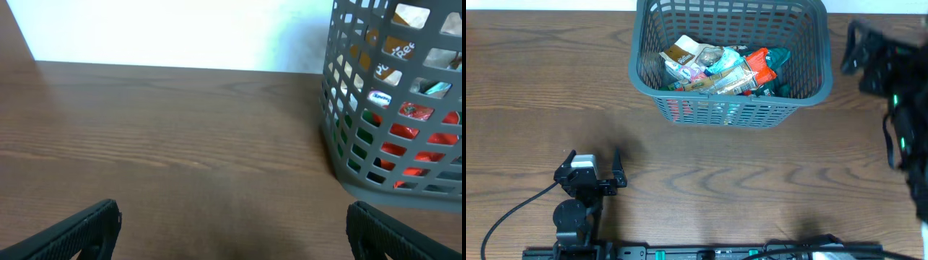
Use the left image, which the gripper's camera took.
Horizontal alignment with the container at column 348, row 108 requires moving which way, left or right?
Right
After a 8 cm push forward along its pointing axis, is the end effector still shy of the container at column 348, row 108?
Yep
